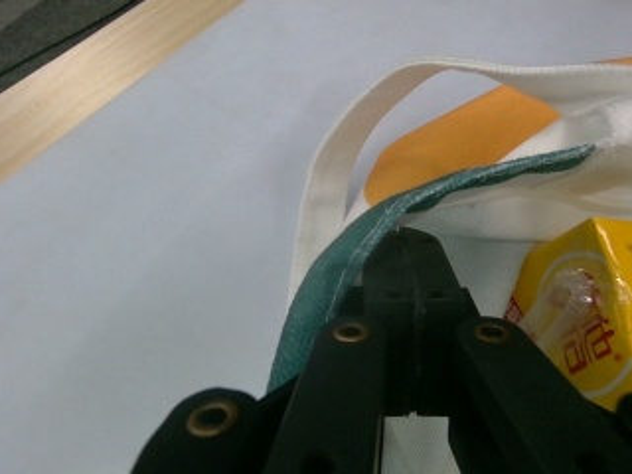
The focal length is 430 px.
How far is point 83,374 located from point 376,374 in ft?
0.59

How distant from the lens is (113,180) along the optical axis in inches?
9.44

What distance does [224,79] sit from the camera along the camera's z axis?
0.875ft

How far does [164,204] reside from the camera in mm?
233

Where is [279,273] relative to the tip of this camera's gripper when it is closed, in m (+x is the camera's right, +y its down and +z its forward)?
(-0.038, 0.011, 0.104)

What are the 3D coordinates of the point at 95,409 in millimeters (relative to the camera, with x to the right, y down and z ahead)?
(-94, 75, 193)

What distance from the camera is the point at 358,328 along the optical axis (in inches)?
2.95

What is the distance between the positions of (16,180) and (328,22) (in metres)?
0.21

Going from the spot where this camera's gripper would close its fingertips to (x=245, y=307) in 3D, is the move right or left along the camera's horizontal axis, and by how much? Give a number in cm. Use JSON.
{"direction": "left", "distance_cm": 5.3}

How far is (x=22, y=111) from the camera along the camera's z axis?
27.7 cm

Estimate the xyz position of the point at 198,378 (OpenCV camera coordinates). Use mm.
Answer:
(-52, 63, 197)

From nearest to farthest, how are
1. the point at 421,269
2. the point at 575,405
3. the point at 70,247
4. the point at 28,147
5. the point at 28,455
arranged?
the point at 575,405
the point at 421,269
the point at 28,455
the point at 70,247
the point at 28,147

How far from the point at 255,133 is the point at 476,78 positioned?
14.4 cm

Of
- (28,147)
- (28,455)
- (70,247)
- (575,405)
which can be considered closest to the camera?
(575,405)

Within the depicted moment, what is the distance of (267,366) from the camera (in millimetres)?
198

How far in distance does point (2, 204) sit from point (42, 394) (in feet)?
0.34

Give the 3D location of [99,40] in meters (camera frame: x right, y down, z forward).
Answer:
(-0.148, -0.135, 0.308)

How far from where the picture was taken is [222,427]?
58 mm

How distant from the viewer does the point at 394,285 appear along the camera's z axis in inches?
3.42

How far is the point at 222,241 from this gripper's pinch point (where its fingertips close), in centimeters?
13.1

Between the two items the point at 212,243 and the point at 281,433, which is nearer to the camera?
the point at 281,433

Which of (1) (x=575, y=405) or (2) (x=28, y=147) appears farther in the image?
(2) (x=28, y=147)

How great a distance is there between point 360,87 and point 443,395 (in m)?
0.22

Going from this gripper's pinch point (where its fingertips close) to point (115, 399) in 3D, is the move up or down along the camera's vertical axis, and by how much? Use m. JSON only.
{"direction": "down", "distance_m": 0.064}

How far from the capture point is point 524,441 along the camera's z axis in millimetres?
48

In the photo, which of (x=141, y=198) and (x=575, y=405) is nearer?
(x=575, y=405)

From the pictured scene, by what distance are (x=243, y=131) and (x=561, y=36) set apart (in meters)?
0.23
